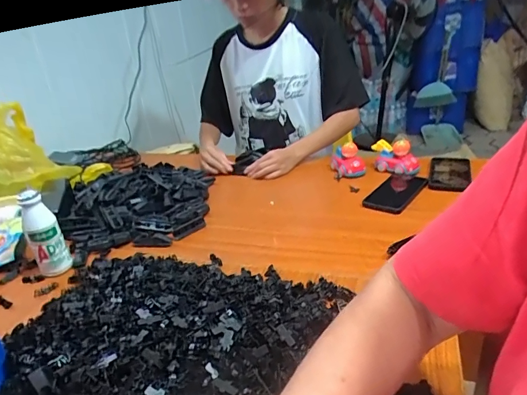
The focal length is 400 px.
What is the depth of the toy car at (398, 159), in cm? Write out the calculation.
Opposite edges: (374, 164), (419, 164)
True span across the view ≈ 10.4 cm
Apparent span = 419 - 374 = 45 px
Distance = focal length × true span / apparent span = 400 × 10.4 / 45 = 92.4 cm
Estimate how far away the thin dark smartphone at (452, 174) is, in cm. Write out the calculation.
Opposite edges: (428, 174), (471, 174)
True span across the view ≈ 9.4 cm
Apparent span = 471 - 428 = 43 px
Distance = focal length × true span / apparent span = 400 × 9.4 / 43 = 87.4 cm
